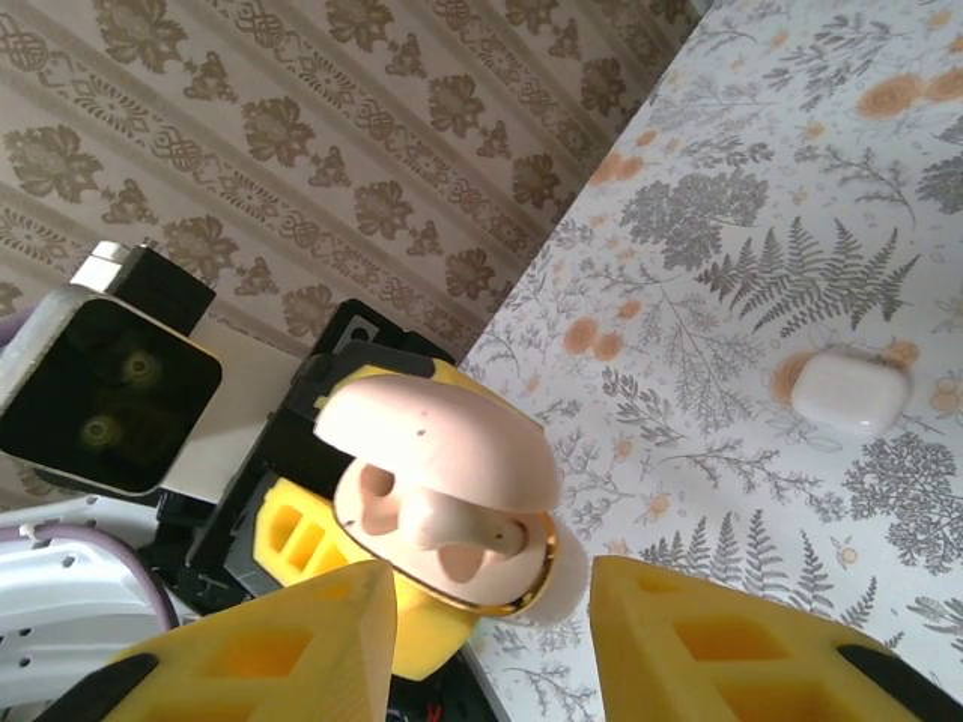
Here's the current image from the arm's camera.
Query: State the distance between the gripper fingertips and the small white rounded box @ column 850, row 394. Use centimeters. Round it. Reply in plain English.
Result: About 33 cm.
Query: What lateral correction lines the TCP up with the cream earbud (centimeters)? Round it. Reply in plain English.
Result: Around 1 cm to the left.
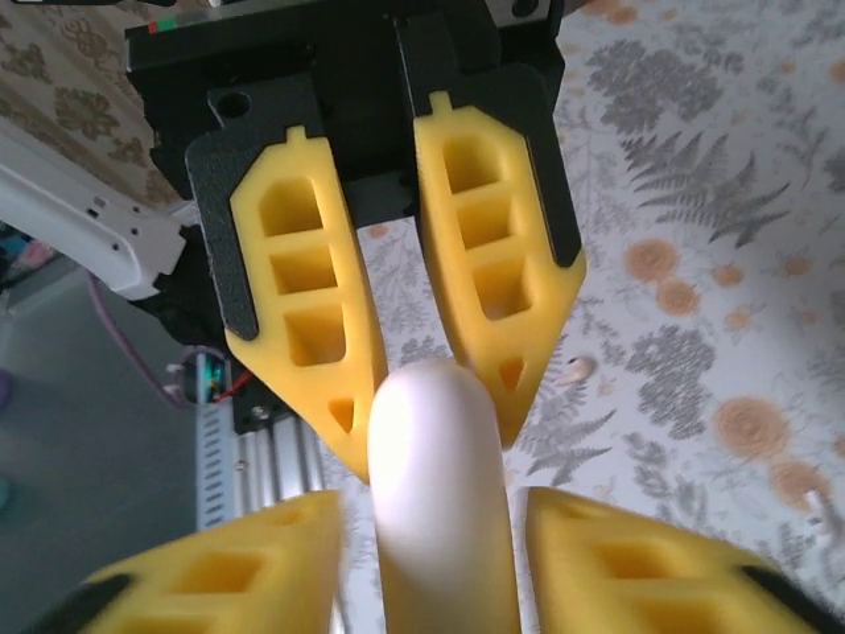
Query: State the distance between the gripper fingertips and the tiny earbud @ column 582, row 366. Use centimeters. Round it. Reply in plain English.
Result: About 32 cm.
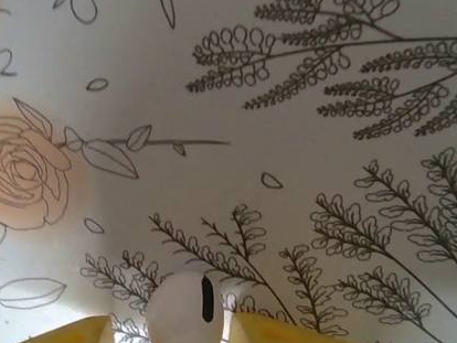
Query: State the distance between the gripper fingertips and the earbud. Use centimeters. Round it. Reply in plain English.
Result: About 1 cm.
